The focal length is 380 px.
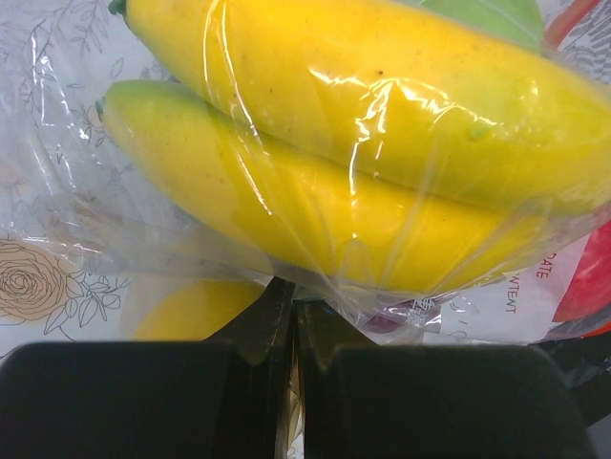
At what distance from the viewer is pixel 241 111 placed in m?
0.087

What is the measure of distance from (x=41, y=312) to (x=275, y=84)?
0.178m

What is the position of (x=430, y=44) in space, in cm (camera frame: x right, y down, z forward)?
(2.8, -3.9, 7.7)

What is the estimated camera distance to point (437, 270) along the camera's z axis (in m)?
0.095

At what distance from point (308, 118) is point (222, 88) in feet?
0.069

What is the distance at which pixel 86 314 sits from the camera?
0.629ft

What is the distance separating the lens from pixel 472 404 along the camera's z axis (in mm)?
30

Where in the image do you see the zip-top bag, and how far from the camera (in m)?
(77, 220), 0.170 m

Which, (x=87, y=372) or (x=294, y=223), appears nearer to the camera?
(x=87, y=372)

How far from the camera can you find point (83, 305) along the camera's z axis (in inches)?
7.47

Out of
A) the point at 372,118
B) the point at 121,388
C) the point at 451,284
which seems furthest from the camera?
the point at 451,284

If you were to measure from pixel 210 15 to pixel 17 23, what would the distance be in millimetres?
120

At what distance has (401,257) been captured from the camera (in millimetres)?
93

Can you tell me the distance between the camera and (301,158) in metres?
0.089

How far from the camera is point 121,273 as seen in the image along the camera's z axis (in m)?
0.187

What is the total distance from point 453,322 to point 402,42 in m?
0.117

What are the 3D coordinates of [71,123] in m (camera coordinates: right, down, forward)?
(-0.099, -0.048, 0.161)

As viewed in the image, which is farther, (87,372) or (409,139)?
(409,139)

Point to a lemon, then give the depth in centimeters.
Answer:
(192,310), 18.1 centimeters
